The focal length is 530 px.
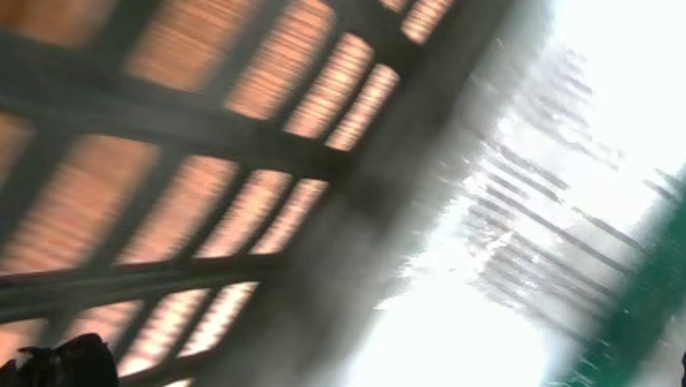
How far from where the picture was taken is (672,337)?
14.5 cm

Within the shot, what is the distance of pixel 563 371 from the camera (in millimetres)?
156

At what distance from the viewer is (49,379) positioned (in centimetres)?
8.3

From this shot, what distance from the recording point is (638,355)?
0.149 m

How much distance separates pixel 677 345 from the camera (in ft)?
0.475

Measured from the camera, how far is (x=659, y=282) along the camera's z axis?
14.7cm
